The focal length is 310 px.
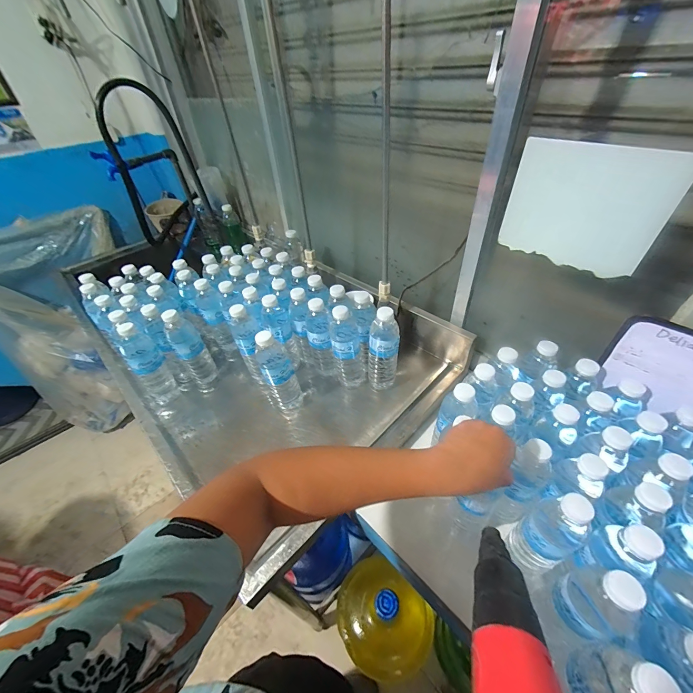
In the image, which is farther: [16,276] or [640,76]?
[16,276]

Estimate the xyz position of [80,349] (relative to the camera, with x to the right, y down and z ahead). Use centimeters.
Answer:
(-116.9, 1.3, 136.7)

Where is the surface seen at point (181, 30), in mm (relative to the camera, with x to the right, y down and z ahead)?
(-622, -1193, 1174)

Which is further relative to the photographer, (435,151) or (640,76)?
(435,151)

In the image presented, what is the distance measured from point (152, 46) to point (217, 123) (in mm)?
377

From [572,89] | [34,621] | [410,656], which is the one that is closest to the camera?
[34,621]

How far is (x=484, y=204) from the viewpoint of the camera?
53.9 centimetres

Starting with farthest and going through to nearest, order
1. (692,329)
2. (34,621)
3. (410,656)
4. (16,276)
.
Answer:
(16,276)
(410,656)
(692,329)
(34,621)

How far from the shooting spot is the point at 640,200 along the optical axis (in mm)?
410

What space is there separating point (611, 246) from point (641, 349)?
16.6 cm

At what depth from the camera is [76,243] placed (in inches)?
54.53

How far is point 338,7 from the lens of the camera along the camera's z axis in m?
0.78

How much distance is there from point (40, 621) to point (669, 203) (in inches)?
26.93

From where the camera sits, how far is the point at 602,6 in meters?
0.48

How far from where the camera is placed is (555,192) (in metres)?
0.48

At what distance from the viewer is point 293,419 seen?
2.206 ft

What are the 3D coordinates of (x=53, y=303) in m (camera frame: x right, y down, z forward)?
(-1.347, -0.198, 1.430)

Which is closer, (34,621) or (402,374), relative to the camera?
(34,621)

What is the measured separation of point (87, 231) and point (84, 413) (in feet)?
2.84

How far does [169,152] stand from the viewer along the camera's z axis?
3.565ft

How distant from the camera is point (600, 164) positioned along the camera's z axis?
1.398ft

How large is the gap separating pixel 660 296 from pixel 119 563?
2.934 feet

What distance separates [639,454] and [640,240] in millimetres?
305
